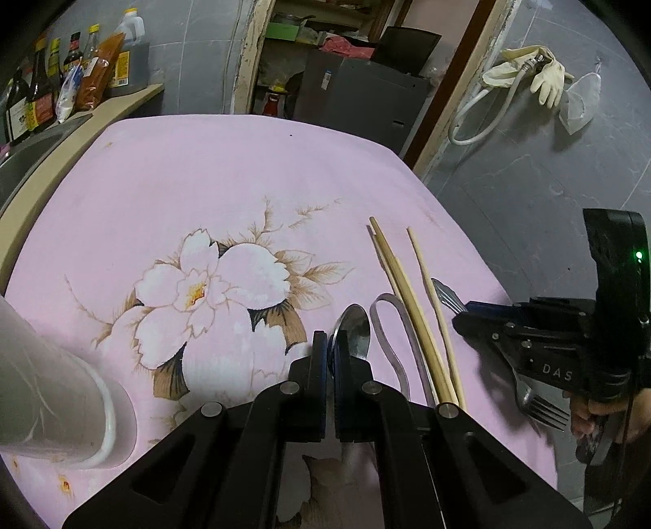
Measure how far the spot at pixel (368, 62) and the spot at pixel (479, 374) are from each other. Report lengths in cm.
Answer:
115.6
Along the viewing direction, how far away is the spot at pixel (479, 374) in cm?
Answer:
14.9
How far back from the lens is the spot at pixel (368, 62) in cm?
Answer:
76.7
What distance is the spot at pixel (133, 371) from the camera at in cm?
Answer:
9.5
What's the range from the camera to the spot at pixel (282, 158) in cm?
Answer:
24.2
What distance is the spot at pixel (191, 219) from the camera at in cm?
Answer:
16.3
